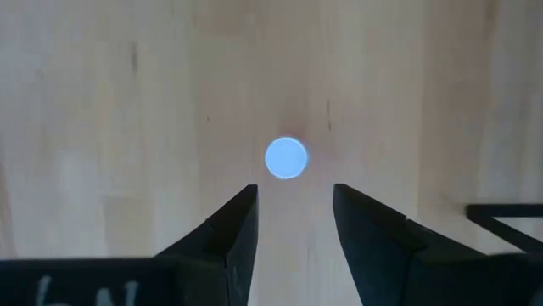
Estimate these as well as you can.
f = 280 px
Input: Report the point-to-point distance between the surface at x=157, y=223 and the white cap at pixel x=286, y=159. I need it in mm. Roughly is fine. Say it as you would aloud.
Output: one hundred fifty-three millimetres
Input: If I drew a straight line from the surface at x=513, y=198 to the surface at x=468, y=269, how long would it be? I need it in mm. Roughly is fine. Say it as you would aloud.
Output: two hundred forty-five millimetres
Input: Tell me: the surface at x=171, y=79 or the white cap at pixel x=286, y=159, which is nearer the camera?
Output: the white cap at pixel x=286, y=159
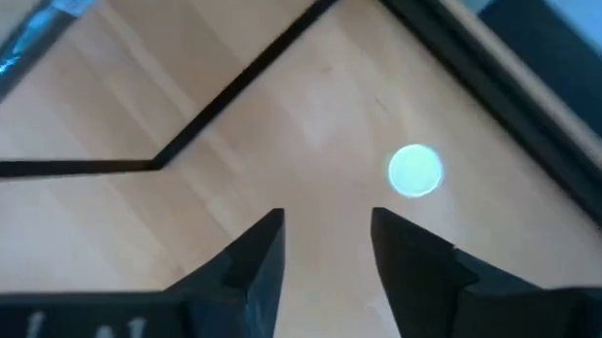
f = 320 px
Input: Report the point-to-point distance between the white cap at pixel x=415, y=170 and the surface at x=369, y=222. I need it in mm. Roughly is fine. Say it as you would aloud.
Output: fifty-one millimetres
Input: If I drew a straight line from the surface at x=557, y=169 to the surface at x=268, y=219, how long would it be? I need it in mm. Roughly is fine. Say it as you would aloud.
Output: two hundred nine millimetres
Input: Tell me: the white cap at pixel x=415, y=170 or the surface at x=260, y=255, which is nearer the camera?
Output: the surface at x=260, y=255
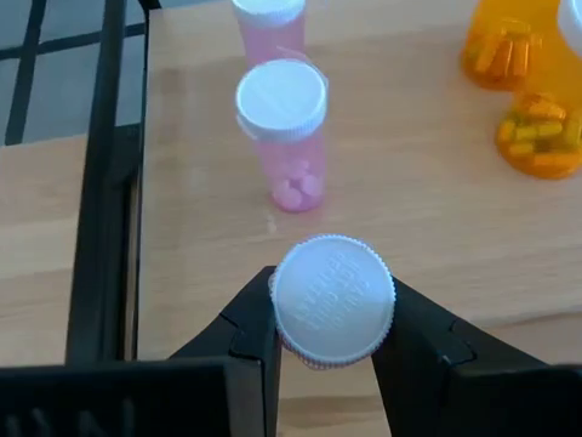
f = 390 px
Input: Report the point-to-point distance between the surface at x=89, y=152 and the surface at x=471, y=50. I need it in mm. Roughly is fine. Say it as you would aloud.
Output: one hundred seventy-nine millimetres
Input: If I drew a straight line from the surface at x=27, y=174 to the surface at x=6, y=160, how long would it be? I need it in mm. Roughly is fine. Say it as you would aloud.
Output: thirty-two millimetres
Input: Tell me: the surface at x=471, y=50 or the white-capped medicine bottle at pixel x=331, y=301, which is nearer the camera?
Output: the white-capped medicine bottle at pixel x=331, y=301
